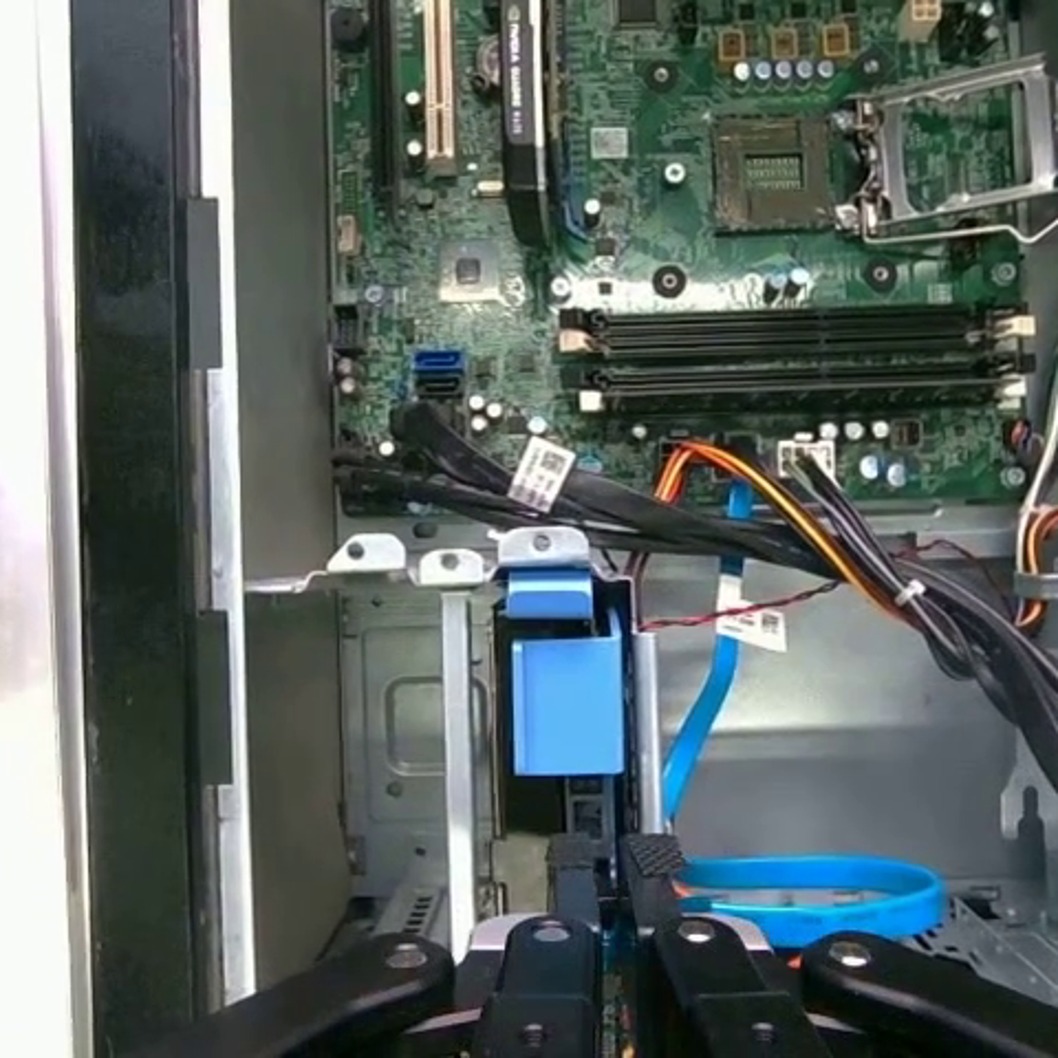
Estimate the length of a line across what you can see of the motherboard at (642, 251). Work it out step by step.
True span ≈ 24.5 cm
Opposite edges: (333, 251), (1019, 251)
Span in the image = 1019 − 333 = 686 px
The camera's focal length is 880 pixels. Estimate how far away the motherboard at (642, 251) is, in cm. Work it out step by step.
Depth = focal length × true span ÷ span in the image = 880 × 24.5 ÷ 686 = 31.4 cm
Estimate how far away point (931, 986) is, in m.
0.101
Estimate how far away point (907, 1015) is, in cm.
9.9
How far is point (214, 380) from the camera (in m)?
0.163
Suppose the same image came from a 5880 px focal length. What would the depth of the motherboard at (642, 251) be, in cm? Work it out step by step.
Depth = focal length × true span ÷ span in the image = 5880 × 24.5 ÷ 686 = 210.0 cm
